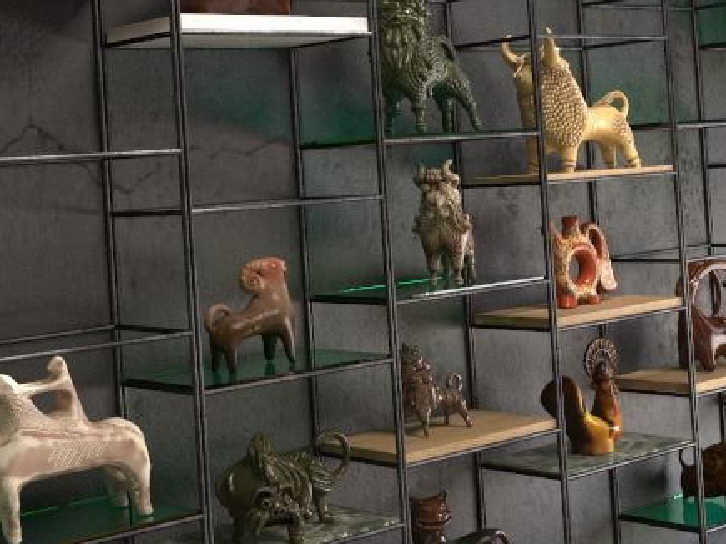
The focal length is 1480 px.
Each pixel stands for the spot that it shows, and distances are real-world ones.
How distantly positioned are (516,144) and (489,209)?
0.63 ft

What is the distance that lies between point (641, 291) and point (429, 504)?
3.62 ft

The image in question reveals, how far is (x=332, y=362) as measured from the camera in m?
2.99

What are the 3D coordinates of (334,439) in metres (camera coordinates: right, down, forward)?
(-0.06, 0.37, 3.32)

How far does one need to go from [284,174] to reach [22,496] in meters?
0.89

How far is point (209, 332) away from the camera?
291 cm

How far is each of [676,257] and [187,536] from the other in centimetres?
176

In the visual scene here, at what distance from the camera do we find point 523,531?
3743 millimetres

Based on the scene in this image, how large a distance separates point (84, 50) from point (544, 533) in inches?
68.5

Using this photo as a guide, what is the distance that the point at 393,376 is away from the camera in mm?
3072

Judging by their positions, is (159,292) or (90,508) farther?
(159,292)

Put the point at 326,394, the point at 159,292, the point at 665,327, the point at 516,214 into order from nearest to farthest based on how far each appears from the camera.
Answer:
the point at 159,292, the point at 326,394, the point at 516,214, the point at 665,327

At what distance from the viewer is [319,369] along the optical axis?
2950 millimetres

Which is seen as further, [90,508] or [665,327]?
[665,327]

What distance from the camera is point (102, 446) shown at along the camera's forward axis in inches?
105

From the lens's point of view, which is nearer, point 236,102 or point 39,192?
point 39,192

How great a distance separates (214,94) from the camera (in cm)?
309

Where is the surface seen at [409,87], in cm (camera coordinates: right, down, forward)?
(10, -40, 320)

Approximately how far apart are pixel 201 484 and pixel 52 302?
17.9 inches

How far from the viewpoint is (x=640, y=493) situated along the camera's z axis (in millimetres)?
4049

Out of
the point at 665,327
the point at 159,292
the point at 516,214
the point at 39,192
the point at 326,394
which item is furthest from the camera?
the point at 665,327

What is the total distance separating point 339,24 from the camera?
298 centimetres

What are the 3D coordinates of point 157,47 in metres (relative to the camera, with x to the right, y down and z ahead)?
(-0.42, -0.46, 2.98)
